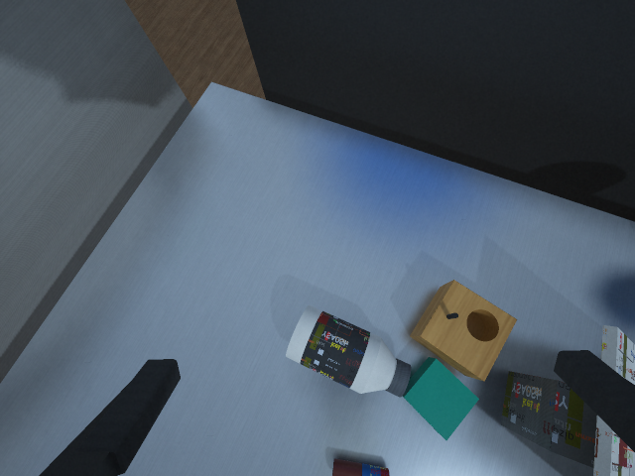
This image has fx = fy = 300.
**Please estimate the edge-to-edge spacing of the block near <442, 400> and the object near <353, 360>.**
Approximately 0.004 m.

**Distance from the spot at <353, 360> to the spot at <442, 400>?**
Approximately 0.091 m.

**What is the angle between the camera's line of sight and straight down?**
Approximately 19°.

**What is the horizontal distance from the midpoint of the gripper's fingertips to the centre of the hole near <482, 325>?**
Approximately 0.125 m.

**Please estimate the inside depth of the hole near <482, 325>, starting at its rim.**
Approximately 0.028 m.

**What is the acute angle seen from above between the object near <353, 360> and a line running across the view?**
Approximately 24°.

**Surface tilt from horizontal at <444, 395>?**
Approximately 0°.

